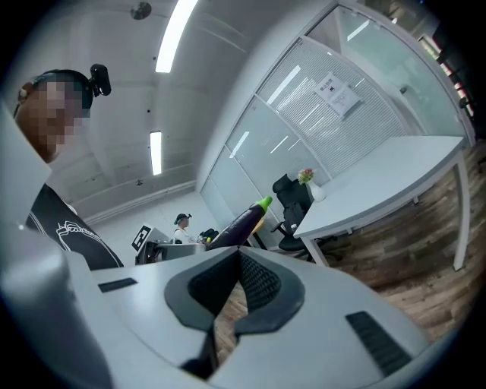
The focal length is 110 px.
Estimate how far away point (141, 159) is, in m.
2.50
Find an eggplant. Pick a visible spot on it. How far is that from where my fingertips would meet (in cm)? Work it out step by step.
Where the fingertips would meet: at (235, 246), depth ≈ 10.7 cm
Eggplant: at (242, 219), depth ≈ 17.5 cm
Forward = object depth - fingertip depth = 17.5 - 10.7 = 6.8 cm
Right of the fingertips ≈ 0.7 cm
Down from the fingertips ≈ -1.0 cm
Distance = √(forward² + right² + down²) = √(6.8² + 0.7² + (-1.0)²) = 6.9 cm
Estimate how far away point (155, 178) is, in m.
2.96
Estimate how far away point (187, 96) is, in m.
1.94
